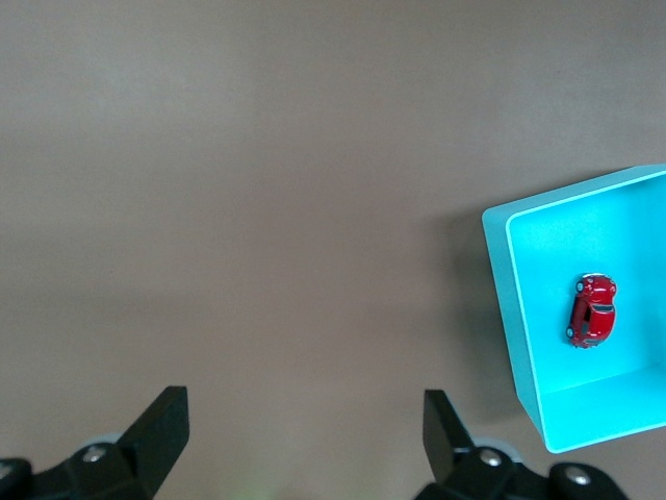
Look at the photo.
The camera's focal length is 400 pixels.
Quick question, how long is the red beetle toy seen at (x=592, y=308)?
~10.6 centimetres
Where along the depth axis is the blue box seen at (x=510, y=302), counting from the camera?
~51.0 centimetres
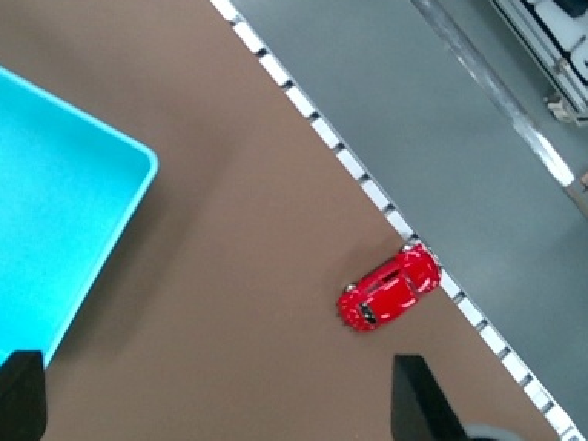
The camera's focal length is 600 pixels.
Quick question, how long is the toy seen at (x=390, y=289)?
~10.6 centimetres
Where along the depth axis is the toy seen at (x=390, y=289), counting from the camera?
~55.9 centimetres
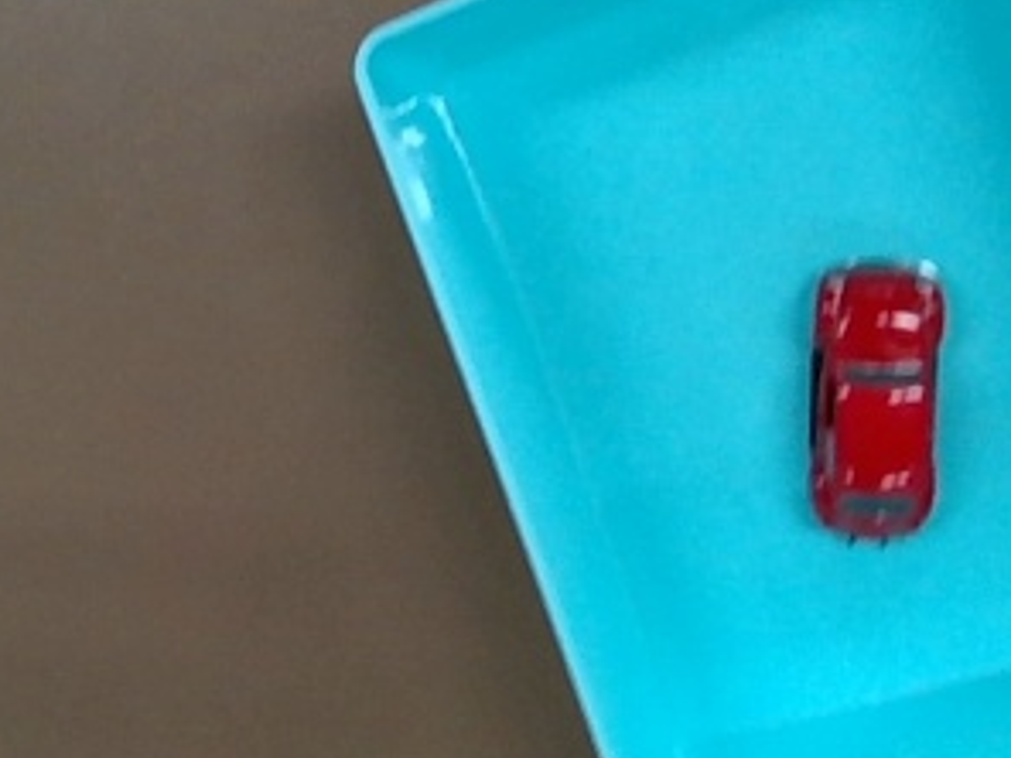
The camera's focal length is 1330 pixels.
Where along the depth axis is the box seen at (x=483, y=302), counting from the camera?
~50.9 centimetres
